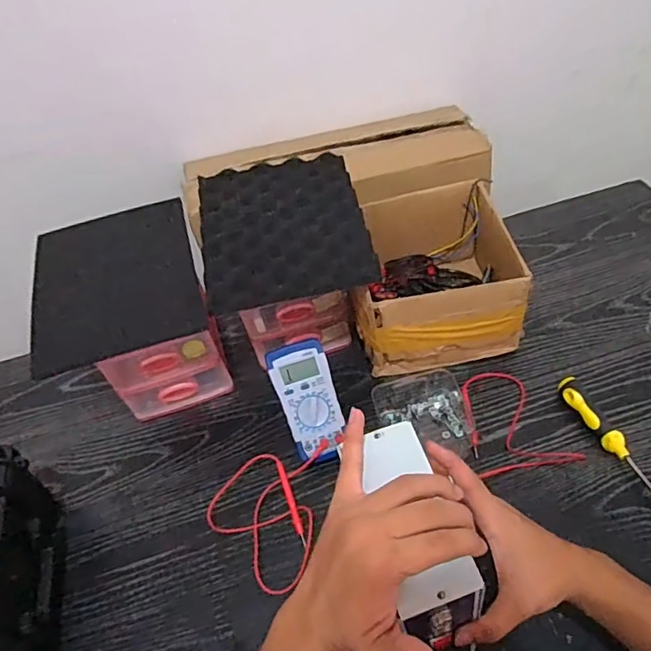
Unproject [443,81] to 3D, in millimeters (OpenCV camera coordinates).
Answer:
(305, -601, 1421)

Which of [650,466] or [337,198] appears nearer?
[650,466]

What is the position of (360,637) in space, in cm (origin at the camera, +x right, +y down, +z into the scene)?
(2.1, 19.7, 31.2)

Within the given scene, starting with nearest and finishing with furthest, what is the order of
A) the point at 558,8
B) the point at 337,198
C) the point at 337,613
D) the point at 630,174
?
the point at 337,613, the point at 337,198, the point at 558,8, the point at 630,174

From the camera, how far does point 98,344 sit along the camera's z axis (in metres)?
0.66

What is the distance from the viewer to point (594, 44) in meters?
1.28

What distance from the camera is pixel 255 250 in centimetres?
65.7

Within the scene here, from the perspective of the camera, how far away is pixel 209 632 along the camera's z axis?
0.52m

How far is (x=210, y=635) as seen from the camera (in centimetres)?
52.0

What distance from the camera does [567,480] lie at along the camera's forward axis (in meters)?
0.57

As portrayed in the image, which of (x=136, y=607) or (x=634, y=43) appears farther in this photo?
(x=634, y=43)

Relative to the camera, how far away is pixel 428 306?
622 mm

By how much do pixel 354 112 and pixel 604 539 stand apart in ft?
4.04

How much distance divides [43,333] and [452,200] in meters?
0.54

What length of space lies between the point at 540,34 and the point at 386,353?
1033 mm

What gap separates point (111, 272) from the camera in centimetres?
68.7

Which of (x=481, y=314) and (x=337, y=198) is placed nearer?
(x=481, y=314)

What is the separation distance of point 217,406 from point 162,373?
84 millimetres

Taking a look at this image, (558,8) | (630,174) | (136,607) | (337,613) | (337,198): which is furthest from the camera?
(630,174)

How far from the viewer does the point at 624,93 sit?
132.6 cm

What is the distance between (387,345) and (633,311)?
1.210ft

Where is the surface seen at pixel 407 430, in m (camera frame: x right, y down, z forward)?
(0.065, 0.084, 0.411)

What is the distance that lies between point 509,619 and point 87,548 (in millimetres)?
468
